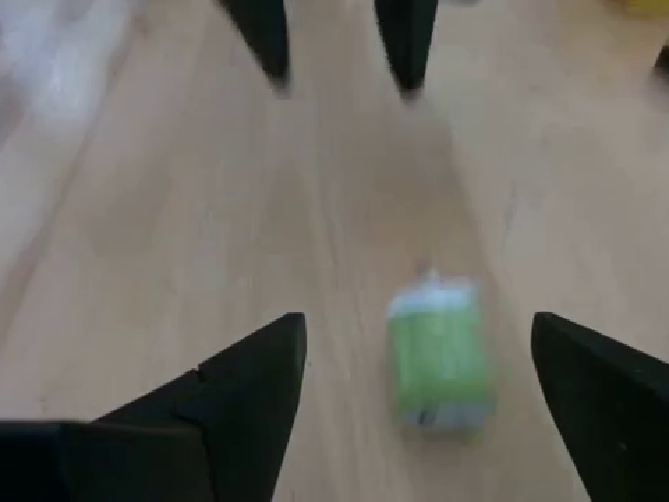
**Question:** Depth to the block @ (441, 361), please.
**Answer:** From the lens, the block @ (441, 361) is about 12.8 cm away.

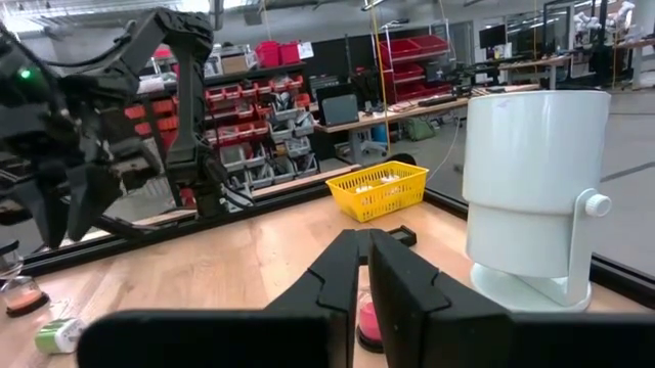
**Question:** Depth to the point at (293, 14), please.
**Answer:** From the lens, the point at (293, 14) is about 379.1 cm away.

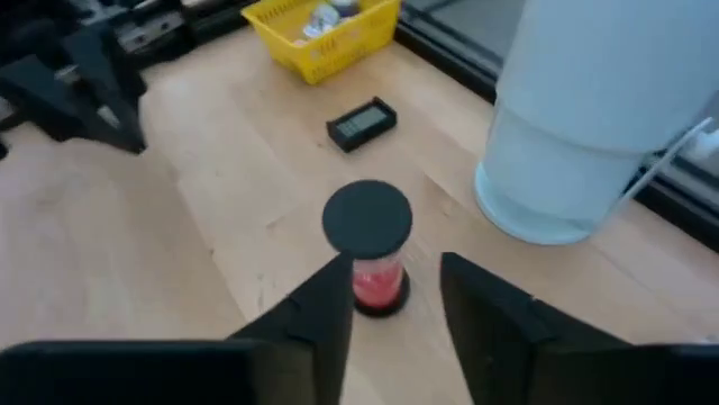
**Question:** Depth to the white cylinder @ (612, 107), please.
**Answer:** From the lens, the white cylinder @ (612, 107) is about 17.6 cm away.

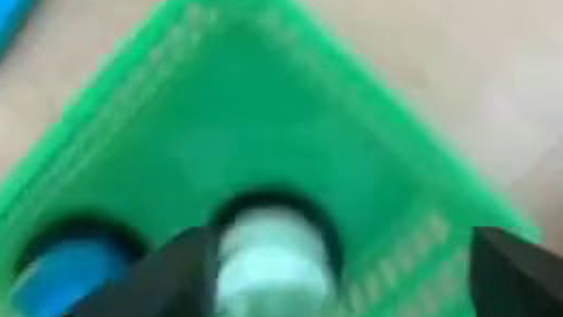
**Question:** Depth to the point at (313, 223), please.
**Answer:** From the lens, the point at (313, 223) is about 23.3 cm away.

